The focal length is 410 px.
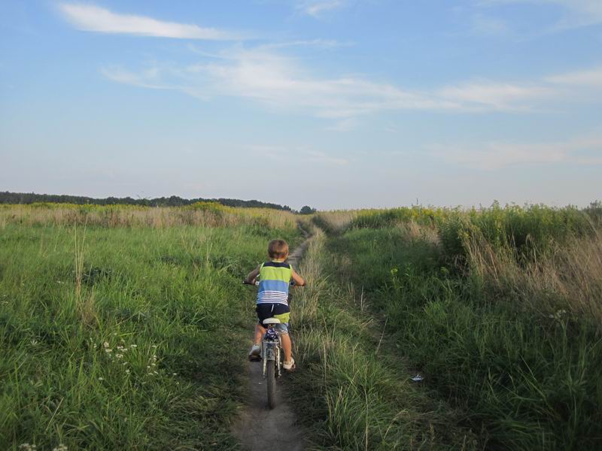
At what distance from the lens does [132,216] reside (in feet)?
60.6

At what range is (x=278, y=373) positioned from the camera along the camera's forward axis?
4.30 m

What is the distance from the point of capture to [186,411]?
379cm

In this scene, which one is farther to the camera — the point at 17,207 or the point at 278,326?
the point at 17,207

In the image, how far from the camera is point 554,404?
3518mm

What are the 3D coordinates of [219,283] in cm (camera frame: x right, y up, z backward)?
(-156, -112, -785)

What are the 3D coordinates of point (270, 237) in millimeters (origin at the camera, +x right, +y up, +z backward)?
(-1398, -570, -18828)

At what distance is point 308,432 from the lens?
3551 mm

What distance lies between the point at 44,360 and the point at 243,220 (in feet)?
65.5

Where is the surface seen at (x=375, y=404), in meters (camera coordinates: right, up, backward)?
(0.70, -1.68, -3.85)

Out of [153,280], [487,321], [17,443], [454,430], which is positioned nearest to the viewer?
[17,443]

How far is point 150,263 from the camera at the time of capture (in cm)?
866

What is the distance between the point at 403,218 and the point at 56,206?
2163cm

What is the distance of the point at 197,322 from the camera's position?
605 cm

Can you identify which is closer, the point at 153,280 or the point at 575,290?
the point at 575,290

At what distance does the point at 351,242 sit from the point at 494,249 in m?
9.49

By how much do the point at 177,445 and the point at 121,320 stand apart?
7.89 feet

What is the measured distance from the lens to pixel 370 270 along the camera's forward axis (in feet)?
33.0

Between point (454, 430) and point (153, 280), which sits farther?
point (153, 280)

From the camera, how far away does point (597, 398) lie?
3.31 m

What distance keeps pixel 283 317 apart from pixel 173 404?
1.34m

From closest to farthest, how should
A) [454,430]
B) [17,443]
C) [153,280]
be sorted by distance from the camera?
[17,443] < [454,430] < [153,280]

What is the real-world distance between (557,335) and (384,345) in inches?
85.0
